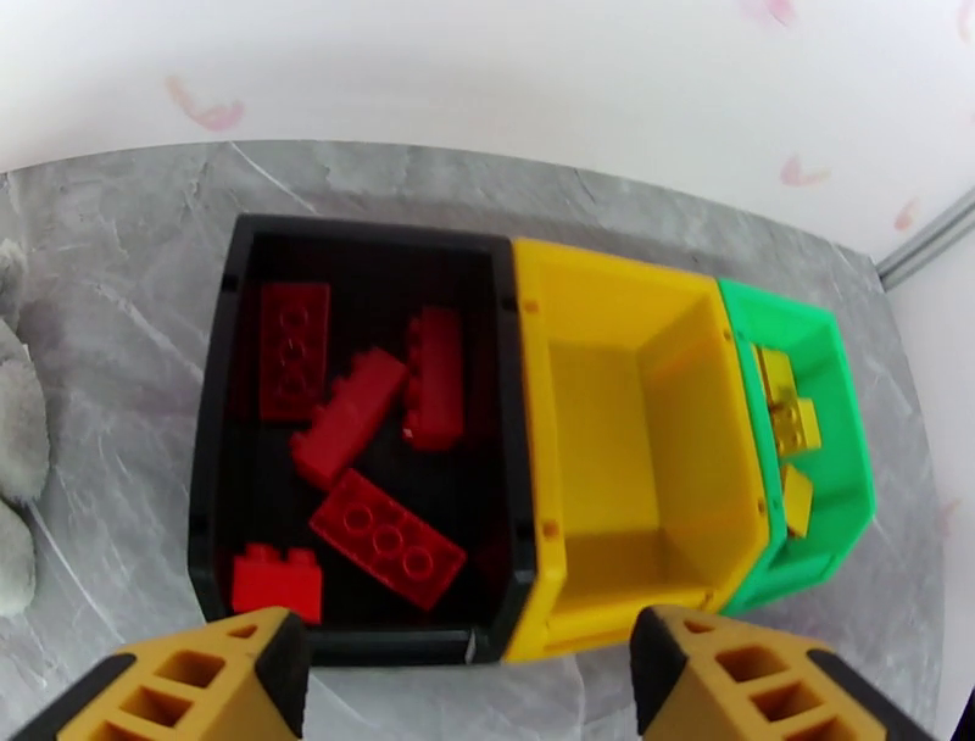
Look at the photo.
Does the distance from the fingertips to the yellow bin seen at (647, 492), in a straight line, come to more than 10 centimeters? Yes.
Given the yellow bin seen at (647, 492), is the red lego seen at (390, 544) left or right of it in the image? Left.
